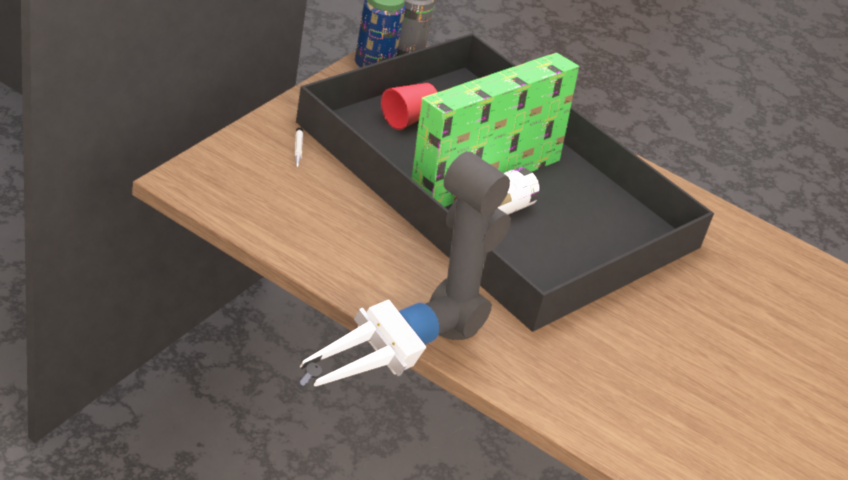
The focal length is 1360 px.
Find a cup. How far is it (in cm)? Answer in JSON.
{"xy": [404, 104], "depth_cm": 240.8}
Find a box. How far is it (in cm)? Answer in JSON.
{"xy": [496, 121], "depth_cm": 220.1}
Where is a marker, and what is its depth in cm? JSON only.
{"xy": [298, 145], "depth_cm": 227.9}
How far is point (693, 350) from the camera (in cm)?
207.2
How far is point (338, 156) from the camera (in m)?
2.283
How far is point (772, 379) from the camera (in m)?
2.052
